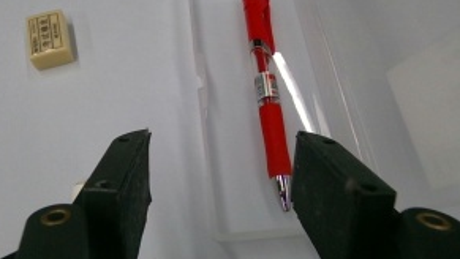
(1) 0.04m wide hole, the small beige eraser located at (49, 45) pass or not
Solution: Yes.
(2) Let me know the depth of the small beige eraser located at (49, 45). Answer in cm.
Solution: 19.8cm.
